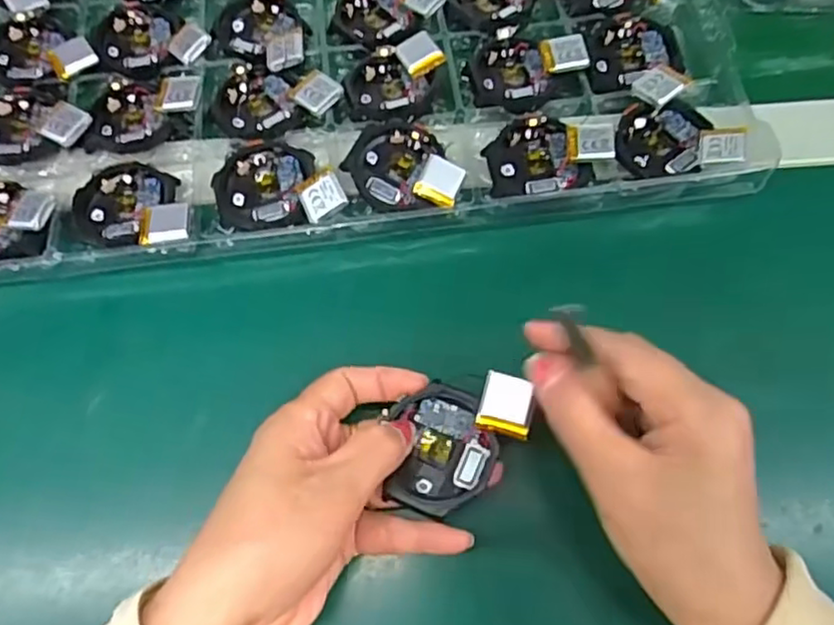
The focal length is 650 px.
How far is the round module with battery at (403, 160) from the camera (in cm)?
33.4
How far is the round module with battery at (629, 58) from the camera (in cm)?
35.7
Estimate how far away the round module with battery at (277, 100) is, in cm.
35.2
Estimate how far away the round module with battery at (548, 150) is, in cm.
33.5
